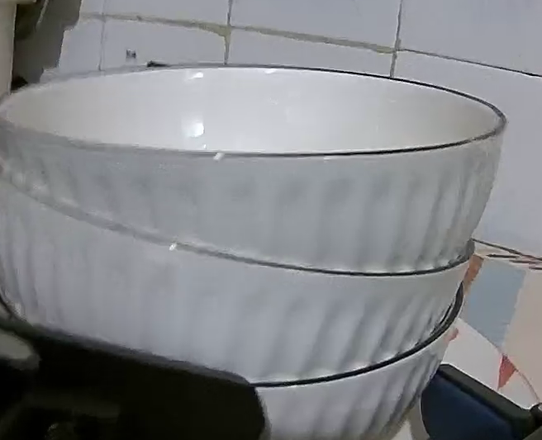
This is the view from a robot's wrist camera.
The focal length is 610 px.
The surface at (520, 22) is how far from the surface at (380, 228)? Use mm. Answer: The distance is about 391 millimetres.
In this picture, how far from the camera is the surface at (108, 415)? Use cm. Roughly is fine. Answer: About 7 centimetres.
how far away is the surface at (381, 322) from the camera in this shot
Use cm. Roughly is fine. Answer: It's roughly 10 centimetres from the lens.
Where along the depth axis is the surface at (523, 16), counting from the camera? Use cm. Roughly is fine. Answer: Close to 41 centimetres.
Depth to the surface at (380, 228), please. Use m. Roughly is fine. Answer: Estimated at 0.09 metres.
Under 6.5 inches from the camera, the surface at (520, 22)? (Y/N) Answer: N
